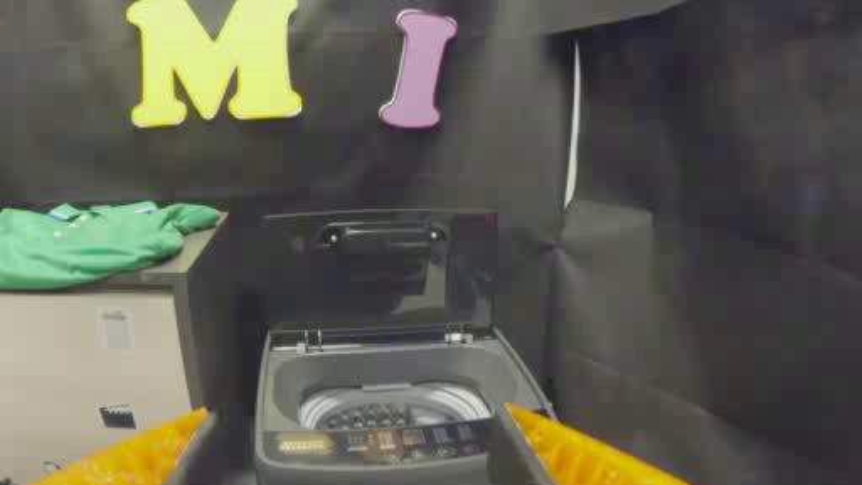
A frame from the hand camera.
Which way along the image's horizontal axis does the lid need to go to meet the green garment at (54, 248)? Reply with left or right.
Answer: left
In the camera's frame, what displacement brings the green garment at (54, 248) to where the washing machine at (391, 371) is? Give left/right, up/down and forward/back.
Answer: right: 39.6 cm / down: 23.9 cm / forward: 26.5 cm
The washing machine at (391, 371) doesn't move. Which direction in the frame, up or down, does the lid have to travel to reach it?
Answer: down
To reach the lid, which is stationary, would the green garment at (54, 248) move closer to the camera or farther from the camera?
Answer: farther
